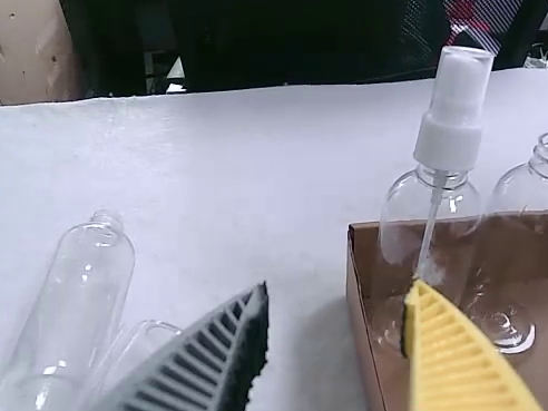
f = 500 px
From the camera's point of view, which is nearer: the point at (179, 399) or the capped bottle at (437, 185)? The point at (179, 399) is nearer the lens.
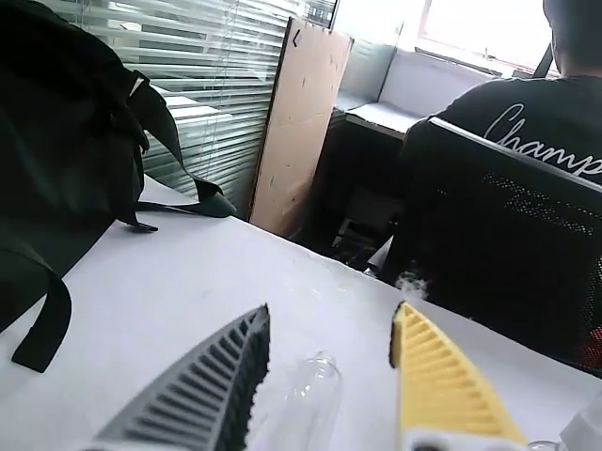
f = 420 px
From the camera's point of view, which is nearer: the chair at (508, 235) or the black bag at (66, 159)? The black bag is nearer the lens.
